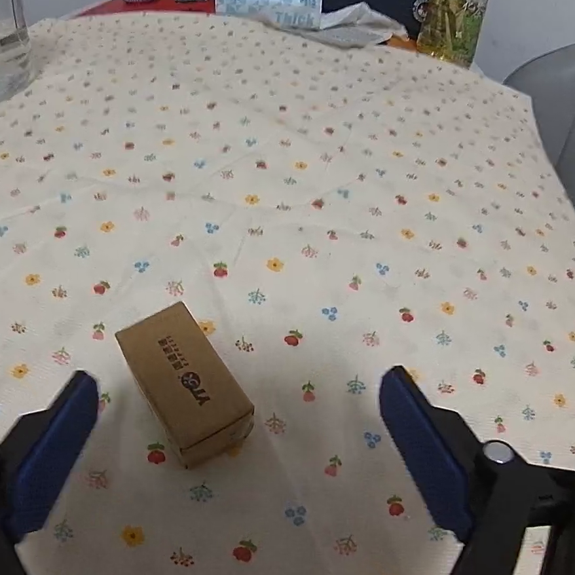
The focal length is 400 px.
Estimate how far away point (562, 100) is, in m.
0.410
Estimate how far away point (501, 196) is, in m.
0.248
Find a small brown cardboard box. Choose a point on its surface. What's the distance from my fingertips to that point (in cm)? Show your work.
Where the fingertips would meet: at (240, 372), depth ~ 12.9 cm
Small brown cardboard box: at (203, 410), depth ~ 11.1 cm
Ahead = object depth - fingertip depth = 11.1 - 12.9 = -1.8 cm
Right of the fingertips ~ -1.1 cm
Down from the fingertips ~ 0.7 cm
Straight-line distance = sqrt(ahead**2 + right**2 + down**2) = sqrt((-1.8)**2 + (-1.1)**2 + 0.7**2) = 2.2 cm
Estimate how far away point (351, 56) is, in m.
0.403
